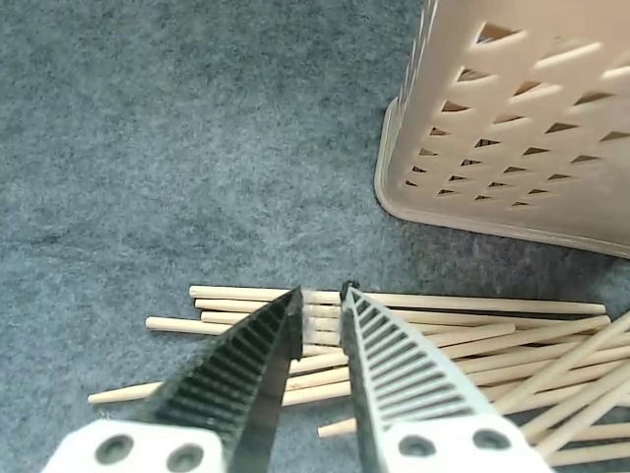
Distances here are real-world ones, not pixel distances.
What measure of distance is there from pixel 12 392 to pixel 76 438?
16.2cm

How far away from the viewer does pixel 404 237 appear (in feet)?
0.72

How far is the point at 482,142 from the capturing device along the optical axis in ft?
0.50

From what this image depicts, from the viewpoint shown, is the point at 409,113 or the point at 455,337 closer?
the point at 409,113

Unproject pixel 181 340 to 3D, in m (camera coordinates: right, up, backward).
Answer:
(-0.061, -0.049, -0.206)

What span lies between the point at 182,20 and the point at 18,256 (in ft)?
0.52

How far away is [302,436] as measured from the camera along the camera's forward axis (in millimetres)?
195

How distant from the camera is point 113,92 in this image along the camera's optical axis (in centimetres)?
24.6

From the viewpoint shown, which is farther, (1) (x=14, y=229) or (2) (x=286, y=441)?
(1) (x=14, y=229)

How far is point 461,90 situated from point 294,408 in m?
0.15

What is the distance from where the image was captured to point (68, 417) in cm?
19.7

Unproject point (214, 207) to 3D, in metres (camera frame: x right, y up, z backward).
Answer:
(-0.051, 0.014, -0.226)

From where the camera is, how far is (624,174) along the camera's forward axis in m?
0.15

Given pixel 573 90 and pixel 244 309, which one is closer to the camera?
pixel 573 90

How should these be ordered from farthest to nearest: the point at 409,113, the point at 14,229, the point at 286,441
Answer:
the point at 14,229 → the point at 286,441 → the point at 409,113

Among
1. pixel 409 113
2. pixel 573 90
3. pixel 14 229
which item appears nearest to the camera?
pixel 573 90

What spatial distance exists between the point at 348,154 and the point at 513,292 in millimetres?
106

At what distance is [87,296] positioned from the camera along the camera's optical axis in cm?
21.3

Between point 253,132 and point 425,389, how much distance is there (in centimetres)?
18.2

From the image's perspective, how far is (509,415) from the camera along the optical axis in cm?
19.4

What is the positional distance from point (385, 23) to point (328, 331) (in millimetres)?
180

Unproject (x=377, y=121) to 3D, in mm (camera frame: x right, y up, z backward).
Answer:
(34, 61, -241)

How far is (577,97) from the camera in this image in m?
0.12
